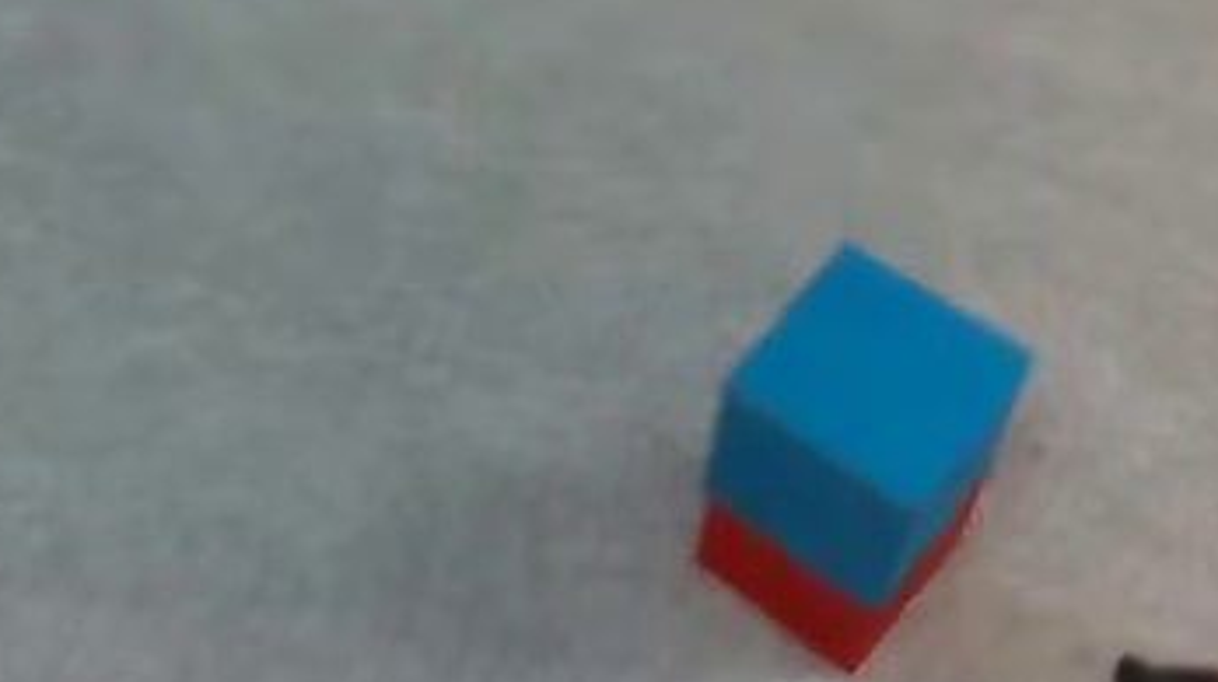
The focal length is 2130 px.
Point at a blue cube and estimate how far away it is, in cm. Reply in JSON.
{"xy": [866, 417], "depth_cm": 36.4}
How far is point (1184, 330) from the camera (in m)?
0.464
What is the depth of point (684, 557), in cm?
43.5
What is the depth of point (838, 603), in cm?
39.9
